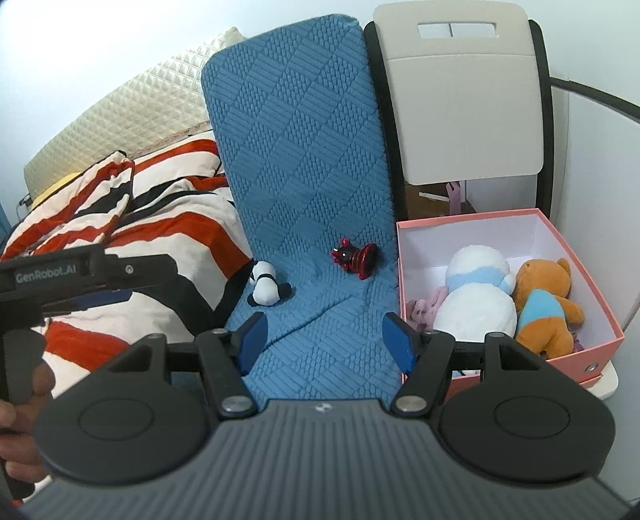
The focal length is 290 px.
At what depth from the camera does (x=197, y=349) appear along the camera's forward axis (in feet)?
0.27

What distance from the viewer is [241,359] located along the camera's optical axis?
87 mm

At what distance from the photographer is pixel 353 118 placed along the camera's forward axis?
49.6cm

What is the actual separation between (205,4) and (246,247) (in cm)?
105.6

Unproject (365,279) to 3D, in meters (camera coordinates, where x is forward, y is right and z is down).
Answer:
(0.608, 0.089, 0.073)

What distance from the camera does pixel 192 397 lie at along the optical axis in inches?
2.15

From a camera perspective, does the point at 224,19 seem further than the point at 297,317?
Yes

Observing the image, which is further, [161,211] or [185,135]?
[185,135]

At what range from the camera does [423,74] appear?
0.42m

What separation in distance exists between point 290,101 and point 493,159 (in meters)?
0.40

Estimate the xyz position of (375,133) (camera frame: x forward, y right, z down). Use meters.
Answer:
(0.496, 0.095, -0.200)

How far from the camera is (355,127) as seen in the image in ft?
1.65

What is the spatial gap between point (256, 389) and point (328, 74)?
0.56 m

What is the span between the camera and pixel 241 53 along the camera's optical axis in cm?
47.5

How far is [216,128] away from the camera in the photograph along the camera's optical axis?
564 mm

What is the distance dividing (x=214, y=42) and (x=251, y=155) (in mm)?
716

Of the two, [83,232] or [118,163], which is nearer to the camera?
[83,232]

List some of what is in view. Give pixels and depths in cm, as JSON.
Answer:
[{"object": "panda", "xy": [266, 288], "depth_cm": 59.6}, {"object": "box", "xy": [573, 261], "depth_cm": 34.3}, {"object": "figurine", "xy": [355, 257], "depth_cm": 60.9}, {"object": "cushion", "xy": [304, 159], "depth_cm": 56.5}, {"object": "blanket", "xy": [133, 223], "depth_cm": 74.0}, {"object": "snowman", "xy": [475, 296], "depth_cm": 35.1}]
